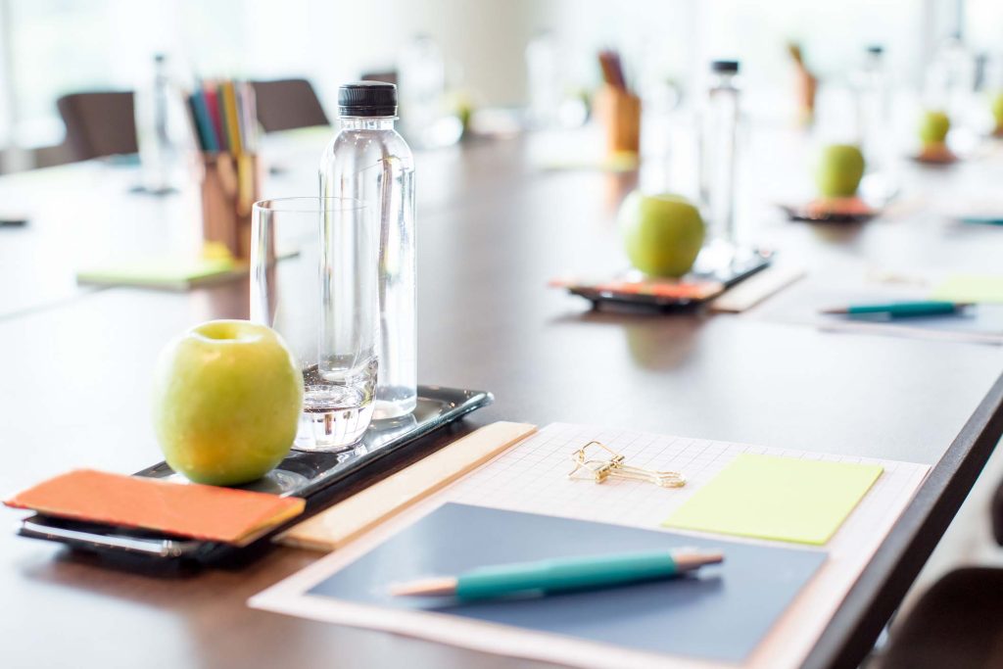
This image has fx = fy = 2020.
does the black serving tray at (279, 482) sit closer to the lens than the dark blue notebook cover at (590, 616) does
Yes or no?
No.
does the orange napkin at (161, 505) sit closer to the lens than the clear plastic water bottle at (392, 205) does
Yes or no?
Yes.
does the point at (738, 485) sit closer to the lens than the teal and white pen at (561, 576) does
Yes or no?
No.
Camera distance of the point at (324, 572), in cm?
84.9 centimetres.
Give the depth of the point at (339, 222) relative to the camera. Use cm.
96.9 centimetres.
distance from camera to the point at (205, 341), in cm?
91.0 centimetres.
